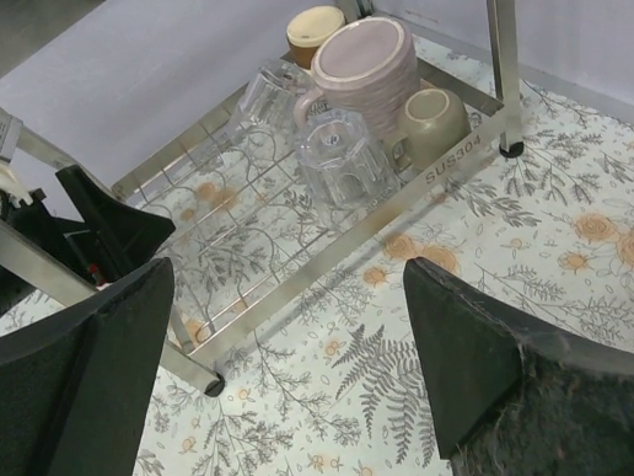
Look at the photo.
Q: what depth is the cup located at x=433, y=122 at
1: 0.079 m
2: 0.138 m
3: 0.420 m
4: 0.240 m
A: 3
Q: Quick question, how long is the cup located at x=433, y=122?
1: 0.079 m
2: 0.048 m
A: 1
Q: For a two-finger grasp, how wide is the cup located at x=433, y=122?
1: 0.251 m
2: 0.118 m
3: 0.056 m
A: 3
